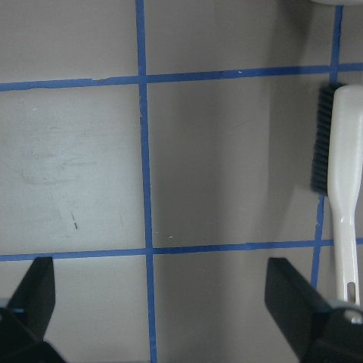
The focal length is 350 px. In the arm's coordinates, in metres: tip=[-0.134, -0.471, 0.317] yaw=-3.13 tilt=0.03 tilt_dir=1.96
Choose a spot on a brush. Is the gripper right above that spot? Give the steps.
Brush: at (340, 189)
Where the gripper would land: (145, 153)
Offset right in the image ≈ 0.231 m
Offset up in the image ≈ -0.040 m
Image right, in the arm's axes = (cos(yaw), sin(yaw)) = (cos(-3.13), sin(-3.13)) = (-1.000, -0.012)
Image up, in the arm's axes = (-sin(yaw), cos(yaw)) = (0.012, -1.000)
Move = offset right × image right + offset up × image up = 0.231 × (-1.000, -0.012) + (-0.040) × (0.012, -1.000) = (-0.231, 0.037) m
Target = tip + move = (-0.134, -0.471) + (-0.231, 0.037) = (-0.365, -0.434) m
Distance to move = √((-0.231)² + 0.037²) = 0.234 m
Lined up (within 0.02 m)? 0.234 ≥ 0.02, so no
